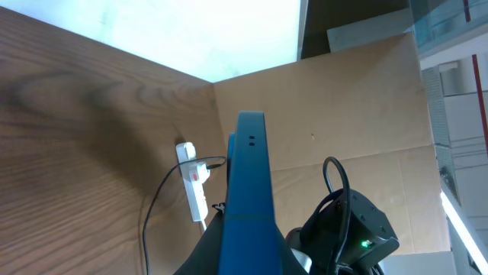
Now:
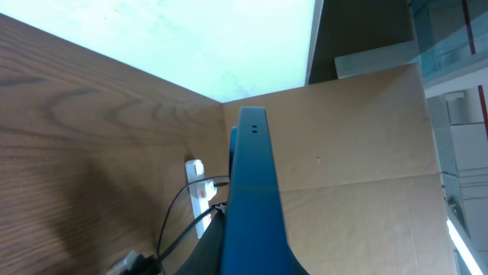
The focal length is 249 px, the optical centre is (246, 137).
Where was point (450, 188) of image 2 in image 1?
[442, 159]
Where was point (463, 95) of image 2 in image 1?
[456, 65]
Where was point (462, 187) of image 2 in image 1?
[454, 157]
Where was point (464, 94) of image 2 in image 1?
[458, 64]
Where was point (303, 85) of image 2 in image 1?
[295, 60]
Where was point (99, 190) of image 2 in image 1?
[81, 179]
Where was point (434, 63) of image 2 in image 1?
[428, 33]
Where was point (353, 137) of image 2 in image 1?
[347, 112]
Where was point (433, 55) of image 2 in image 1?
[428, 25]
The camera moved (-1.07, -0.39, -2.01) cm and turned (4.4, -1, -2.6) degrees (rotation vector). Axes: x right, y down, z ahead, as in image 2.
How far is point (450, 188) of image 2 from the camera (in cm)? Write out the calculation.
In image 1: (442, 159)
Lens distortion: small
Corrected for the turn = (442, 159) rotated by (-4.4, 1, 2.6) degrees = (450, 188)
Parallax in x = 450 − 450 = 0 px, too small to triangulate
Depth ≈ 279.7 cm
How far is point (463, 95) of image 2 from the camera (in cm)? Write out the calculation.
In image 1: (456, 65)
Lens distortion: small
Corrected for the turn = (456, 65) rotated by (-4.4, 1, 2.6) degrees = (462, 94)
Parallax in x = 462 − 463 = -1 px, too small to triangulate
Depth ≈ 269.4 cm
